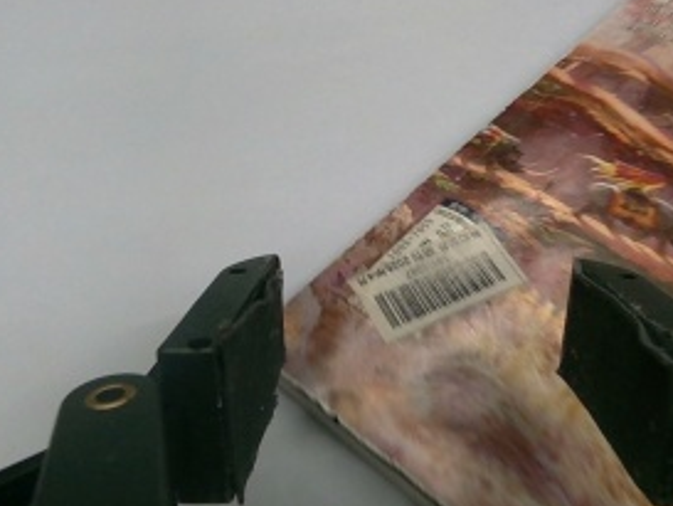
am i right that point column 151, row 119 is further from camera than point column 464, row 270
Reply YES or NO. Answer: YES
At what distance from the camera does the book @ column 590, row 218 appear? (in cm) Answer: 13.7 cm
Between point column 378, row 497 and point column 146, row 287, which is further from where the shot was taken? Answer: point column 146, row 287
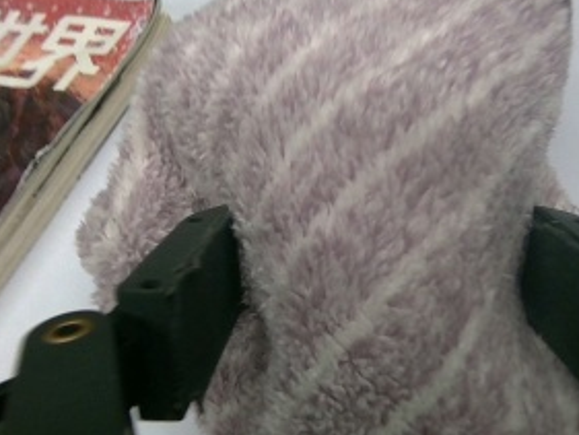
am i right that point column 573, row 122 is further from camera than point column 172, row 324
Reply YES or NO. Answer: YES
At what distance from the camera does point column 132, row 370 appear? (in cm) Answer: 7.0 cm
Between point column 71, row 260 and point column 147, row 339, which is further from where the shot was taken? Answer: point column 71, row 260
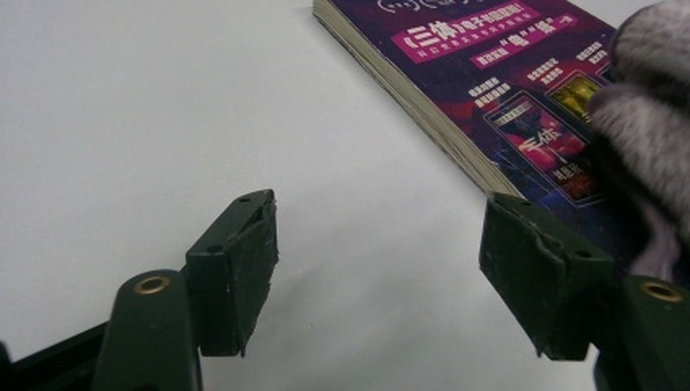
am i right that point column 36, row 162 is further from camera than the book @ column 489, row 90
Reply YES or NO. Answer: NO
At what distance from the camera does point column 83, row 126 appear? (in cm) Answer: 14.5 cm
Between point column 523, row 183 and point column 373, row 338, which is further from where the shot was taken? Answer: point column 523, row 183
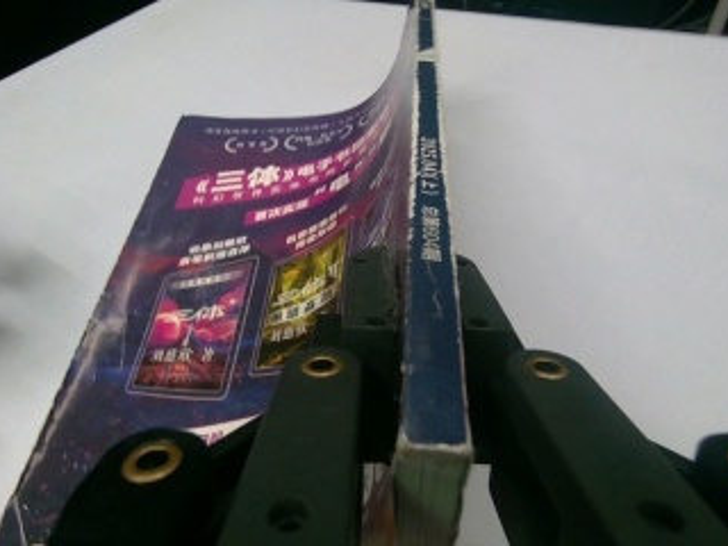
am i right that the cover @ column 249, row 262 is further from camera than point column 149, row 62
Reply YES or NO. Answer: NO
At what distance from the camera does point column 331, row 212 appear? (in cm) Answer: 22.1 cm
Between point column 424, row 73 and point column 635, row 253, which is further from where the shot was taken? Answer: point column 635, row 253
